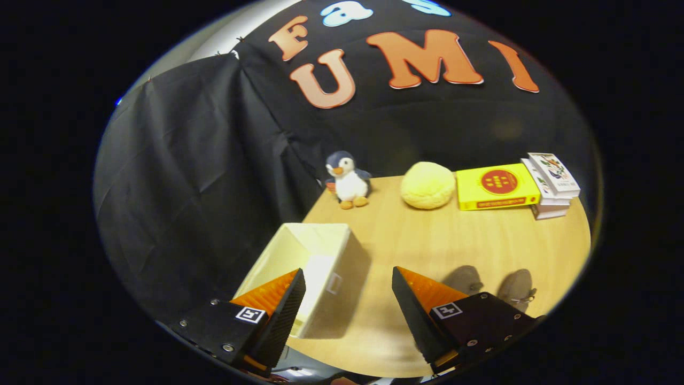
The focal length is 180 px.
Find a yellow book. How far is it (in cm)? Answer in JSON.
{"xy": [496, 186], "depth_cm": 39.0}
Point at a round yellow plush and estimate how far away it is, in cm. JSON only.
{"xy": [427, 185], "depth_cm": 47.7}
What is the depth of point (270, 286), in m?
0.103
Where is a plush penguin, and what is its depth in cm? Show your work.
Pixel: (348, 180)
Endpoints: (333, 183), (369, 173)
Size in the image = √((369 - 333)² + (183 - 173)²) = 37 px
Physical size ≈ 14.3 cm
Depth = focal length × physical size / size in the image = 180 × 14.3 / 37 = 69.6 cm
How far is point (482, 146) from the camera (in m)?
0.520
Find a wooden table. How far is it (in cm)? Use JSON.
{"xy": [427, 235], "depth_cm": 43.9}
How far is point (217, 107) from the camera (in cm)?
63.1
